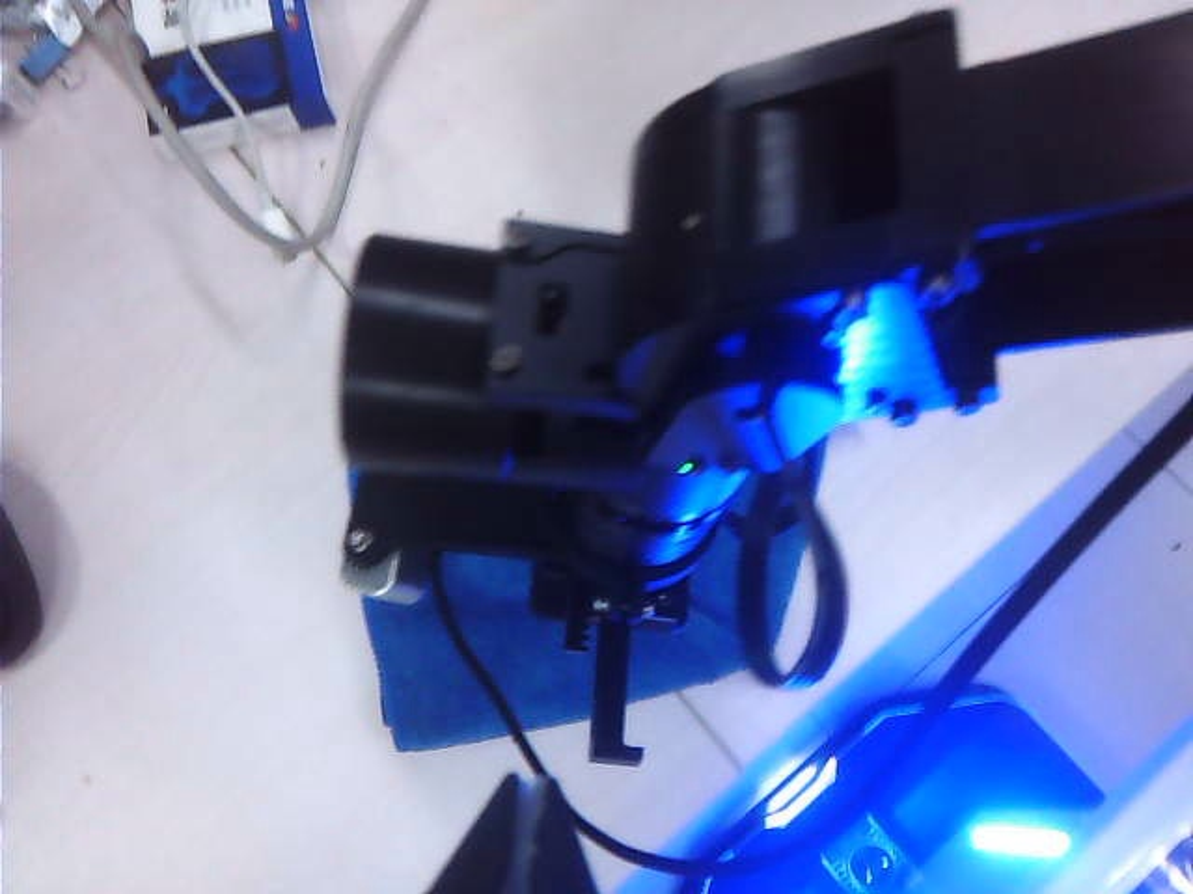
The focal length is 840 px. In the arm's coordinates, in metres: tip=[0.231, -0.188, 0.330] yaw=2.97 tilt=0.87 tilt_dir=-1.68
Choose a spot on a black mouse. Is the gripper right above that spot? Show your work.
Black mouse: pixel (19, 587)
Where the gripper would land: (636, 776)
Error right in the picture ≈ -0.283 m
Error up in the picture ≈ 0.075 m
Picture right, in the arm's axes = (cos(yaw), sin(yaw)) = (cos(2.97), sin(2.97)) = (-0.985, 0.171)
Picture up, in the arm's axes = (-sin(yaw), cos(yaw)) = (-0.171, -0.985)
Move = error right * picture right + error up * picture up = -0.283 * (-0.985, 0.171) + 0.075 * (-0.171, -0.985) = (0.266, -0.122) m
Target = tip + move = (0.231, -0.188) + (0.266, -0.122) = (0.497, -0.310) m
Length of the move = sqrt(0.266^2 + (-0.122)^2) = 0.293 m
Lined up (within 0.02 m)? 0.293 >= 0.02, so no
